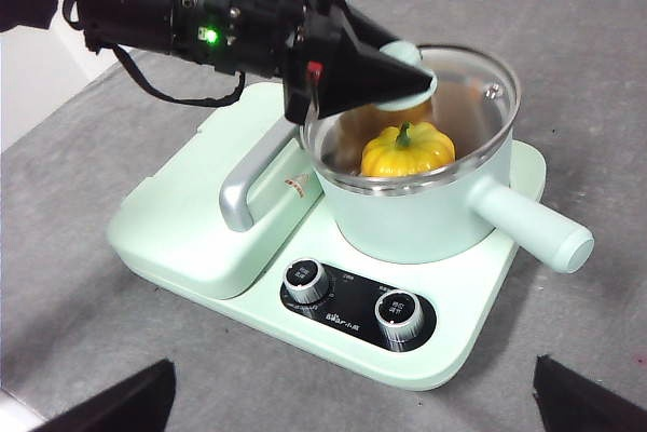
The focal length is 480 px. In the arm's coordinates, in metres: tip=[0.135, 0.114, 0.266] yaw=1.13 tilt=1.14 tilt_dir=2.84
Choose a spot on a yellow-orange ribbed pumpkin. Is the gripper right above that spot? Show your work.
Yellow-orange ribbed pumpkin: at (407, 150)
Where the gripper would land: below the picture
Error right in the picture ≈ 0.005 m
Error up in the picture ≈ 0.272 m
Picture right, in the arm's axes = (cos(yaw), sin(yaw)) = (cos(1.13), sin(1.13)) = (0.427, 0.904)
Picture up, in the arm's axes = (-sin(yaw), cos(yaw)) = (-0.904, 0.427)
Move = error right · picture right + error up · picture up = 0.005 · (0.427, 0.904) + 0.272 · (-0.904, 0.427) = (-0.244, 0.121) m
Target = tip + move = (0.135, 0.114) + (-0.244, 0.121) = (-0.109, 0.235) m
Distance to move = √((-0.244)² + 0.121²) = 0.272 m
Lined up (within 0.02 m)? 0.272 ≥ 0.02, so no
